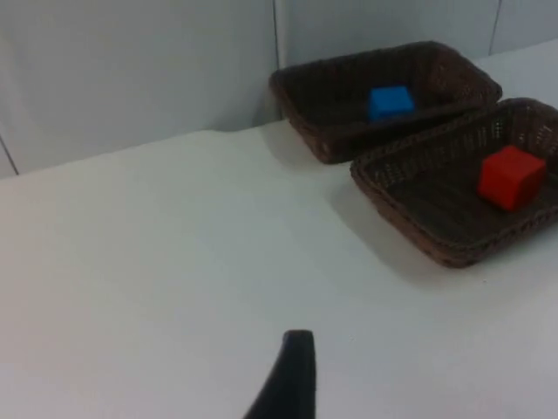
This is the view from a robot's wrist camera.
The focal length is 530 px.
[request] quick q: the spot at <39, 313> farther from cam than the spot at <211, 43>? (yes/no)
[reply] No
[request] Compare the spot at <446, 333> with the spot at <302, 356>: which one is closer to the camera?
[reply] The spot at <302, 356>
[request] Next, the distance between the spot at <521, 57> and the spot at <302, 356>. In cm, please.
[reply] 99.6cm
